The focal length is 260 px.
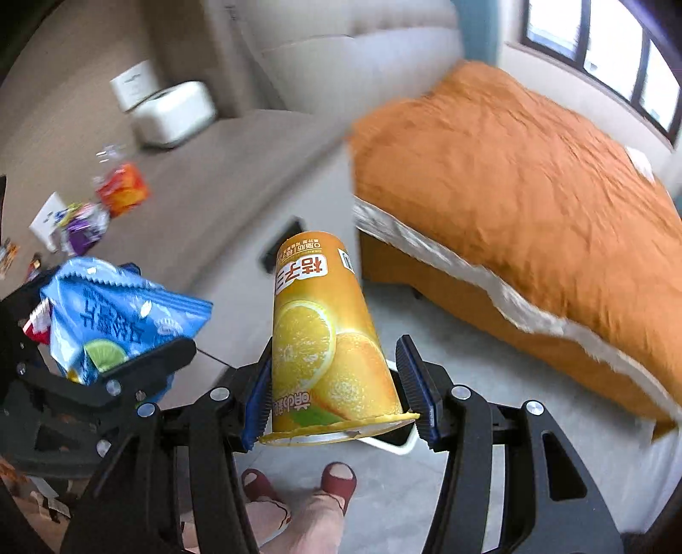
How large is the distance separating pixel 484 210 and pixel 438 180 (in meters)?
0.140

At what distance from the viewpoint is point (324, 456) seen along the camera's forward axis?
74.6 cm

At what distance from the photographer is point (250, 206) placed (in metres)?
0.227

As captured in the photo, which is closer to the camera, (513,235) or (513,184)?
(513,235)

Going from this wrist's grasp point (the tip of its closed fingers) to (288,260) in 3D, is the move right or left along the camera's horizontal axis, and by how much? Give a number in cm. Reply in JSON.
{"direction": "left", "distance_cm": 2.3}

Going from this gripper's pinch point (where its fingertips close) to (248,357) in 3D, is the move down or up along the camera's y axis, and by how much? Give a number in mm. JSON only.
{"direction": "down", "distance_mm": 81}

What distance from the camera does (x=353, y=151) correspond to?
2.042 feet

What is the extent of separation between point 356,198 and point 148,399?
24.95 inches

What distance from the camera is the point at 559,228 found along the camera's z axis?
0.498 metres

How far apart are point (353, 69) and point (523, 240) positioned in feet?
1.992

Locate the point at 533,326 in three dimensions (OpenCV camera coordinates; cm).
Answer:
(48.9, 11.6, 51.8)

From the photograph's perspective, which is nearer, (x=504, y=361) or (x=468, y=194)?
(x=468, y=194)

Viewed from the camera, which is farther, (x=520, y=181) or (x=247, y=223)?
(x=520, y=181)

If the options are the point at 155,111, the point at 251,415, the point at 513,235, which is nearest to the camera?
the point at 251,415

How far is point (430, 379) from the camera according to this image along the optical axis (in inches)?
3.14

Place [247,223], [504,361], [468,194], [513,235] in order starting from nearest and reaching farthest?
[247,223] < [513,235] < [468,194] < [504,361]

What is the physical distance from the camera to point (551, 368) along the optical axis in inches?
29.89

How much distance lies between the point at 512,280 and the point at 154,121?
2.574ft

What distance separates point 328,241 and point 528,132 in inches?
46.12

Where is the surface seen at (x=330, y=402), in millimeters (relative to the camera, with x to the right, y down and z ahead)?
(-2, 35, 69)

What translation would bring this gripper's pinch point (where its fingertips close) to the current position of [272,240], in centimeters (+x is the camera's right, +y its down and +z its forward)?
(-7.9, -8.3, 16.8)

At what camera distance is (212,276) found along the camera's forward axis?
23.8 centimetres

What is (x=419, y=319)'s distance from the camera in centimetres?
96.8

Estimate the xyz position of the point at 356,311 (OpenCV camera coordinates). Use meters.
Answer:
(0.006, 0.012, 0.094)

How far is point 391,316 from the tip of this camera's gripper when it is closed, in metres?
0.890

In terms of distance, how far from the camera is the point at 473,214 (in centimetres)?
54.3

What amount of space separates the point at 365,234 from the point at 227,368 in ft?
1.804
